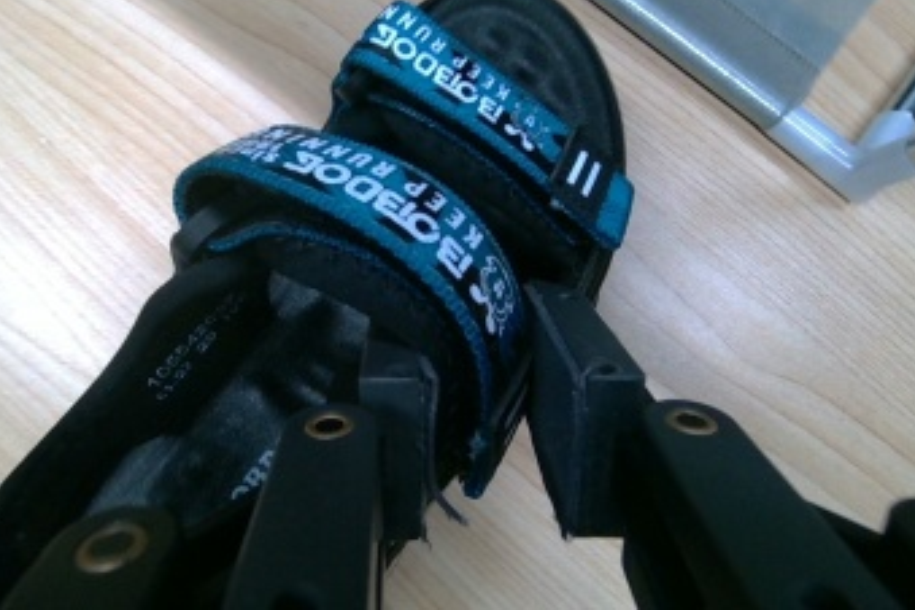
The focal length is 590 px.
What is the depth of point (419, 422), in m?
0.077
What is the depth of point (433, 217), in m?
0.087
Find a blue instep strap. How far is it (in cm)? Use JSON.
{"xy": [444, 79], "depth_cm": 9.7}
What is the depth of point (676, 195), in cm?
17.4
